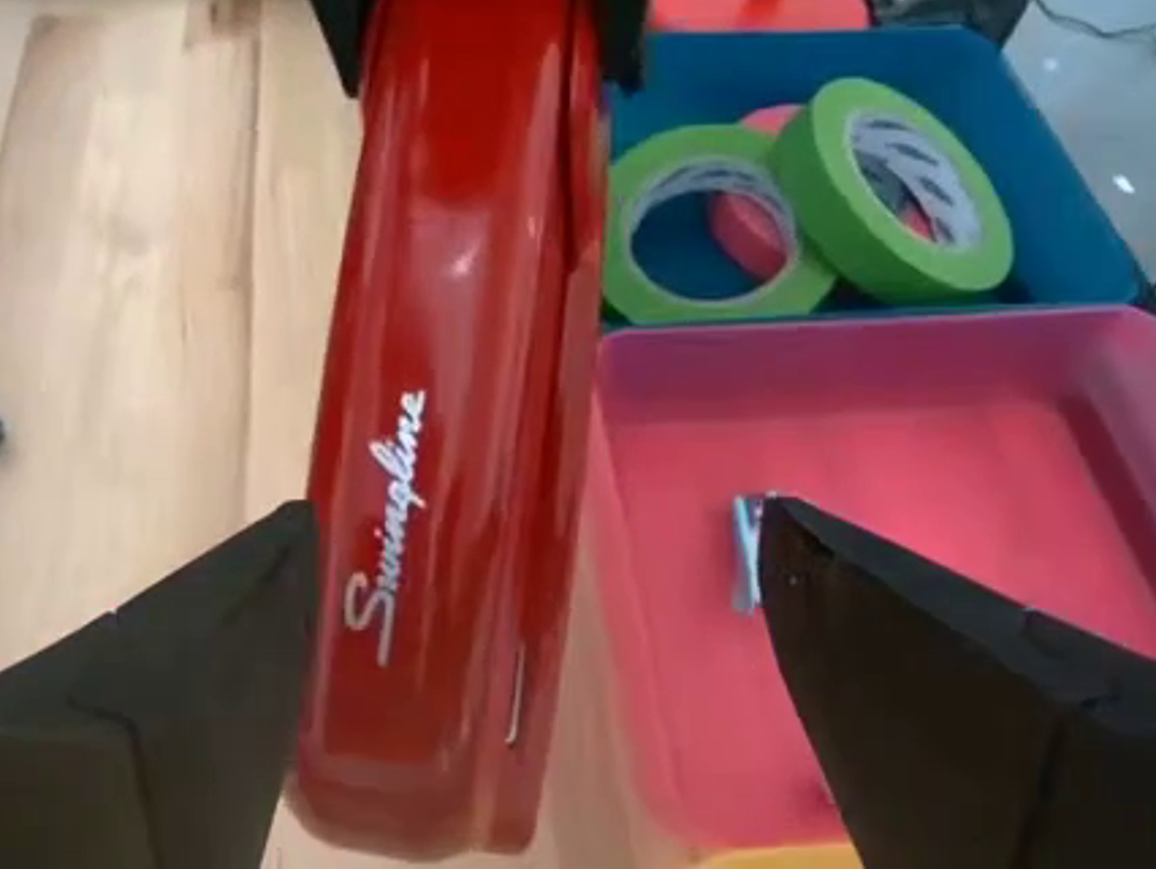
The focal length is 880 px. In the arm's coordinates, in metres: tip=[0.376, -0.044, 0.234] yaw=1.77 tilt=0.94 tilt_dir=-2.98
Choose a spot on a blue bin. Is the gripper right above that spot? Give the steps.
Blue bin: at (1040, 191)
Where the gripper would land: (531, 593)
Gap right in the image ≈ 0.278 m
Gap up in the image ≈ 0.269 m
Image right, in the arm's axes = (cos(yaw), sin(yaw)) = (cos(1.77), sin(1.77)) = (-0.198, 0.980)
Image up, in the arm's axes = (-sin(yaw), cos(yaw)) = (-0.980, -0.198)
Move = gap right × image right + gap up × image up = 0.278 × (-0.198, 0.980) + 0.269 × (-0.980, -0.198) = (-0.319, 0.219) m
Target = tip + move = (0.376, -0.044) + (-0.319, 0.219) = (0.057, 0.175) m
Length of the move = √((-0.319)² + 0.219²) = 0.387 m
Lined up (within 0.02 m)? 0.387 ≥ 0.02, so no
